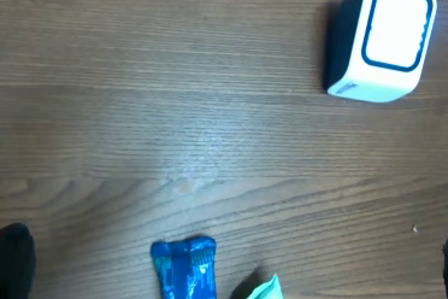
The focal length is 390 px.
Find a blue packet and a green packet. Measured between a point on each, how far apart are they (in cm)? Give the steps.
Blue packet: at (182, 258), depth ≈ 36.7 cm
Green packet: at (269, 294), depth ≈ 36.9 cm
Offset in the image plane ≈ 8.9 cm
Depth offset = 36.9 - 36.7 = 0.2 cm
Distance = sqrt(offset in the image plane^2 + depth offset^2) = sqrt(8.9^2 + 0.2^2) = 8.9 cm
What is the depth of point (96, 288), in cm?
36.2
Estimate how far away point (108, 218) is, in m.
0.374
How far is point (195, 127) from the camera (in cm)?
41.1
